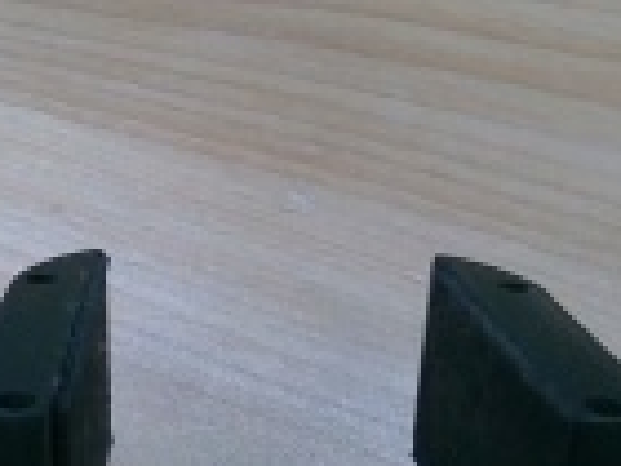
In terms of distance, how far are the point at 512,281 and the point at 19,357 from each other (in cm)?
4.8

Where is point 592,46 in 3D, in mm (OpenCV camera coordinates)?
(47, -31, 174)

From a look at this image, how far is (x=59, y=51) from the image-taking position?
170mm

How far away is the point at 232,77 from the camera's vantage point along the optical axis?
167 mm

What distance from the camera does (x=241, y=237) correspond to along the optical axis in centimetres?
14.7

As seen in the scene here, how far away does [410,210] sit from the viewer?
0.152 m

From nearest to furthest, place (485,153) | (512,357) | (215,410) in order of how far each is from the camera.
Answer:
(512,357)
(215,410)
(485,153)

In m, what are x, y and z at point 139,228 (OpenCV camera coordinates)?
(-0.027, -0.001, 0.148)

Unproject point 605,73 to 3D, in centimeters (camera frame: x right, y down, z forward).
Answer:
(4.8, -2.6, 17.0)

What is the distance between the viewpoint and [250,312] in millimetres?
140

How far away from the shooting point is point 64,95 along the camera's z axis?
16.4 centimetres

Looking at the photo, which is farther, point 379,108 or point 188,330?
point 379,108

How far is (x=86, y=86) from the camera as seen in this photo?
0.541 feet

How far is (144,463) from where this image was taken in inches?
4.93

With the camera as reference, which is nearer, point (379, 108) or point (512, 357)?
point (512, 357)

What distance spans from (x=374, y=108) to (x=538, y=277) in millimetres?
40

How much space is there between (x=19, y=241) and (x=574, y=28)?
10.1 cm

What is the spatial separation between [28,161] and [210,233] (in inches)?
1.32

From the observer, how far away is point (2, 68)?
16.7 centimetres

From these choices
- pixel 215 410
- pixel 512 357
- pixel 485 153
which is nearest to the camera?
pixel 512 357

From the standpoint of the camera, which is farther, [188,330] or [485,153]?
[485,153]

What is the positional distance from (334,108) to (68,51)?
0.159 feet
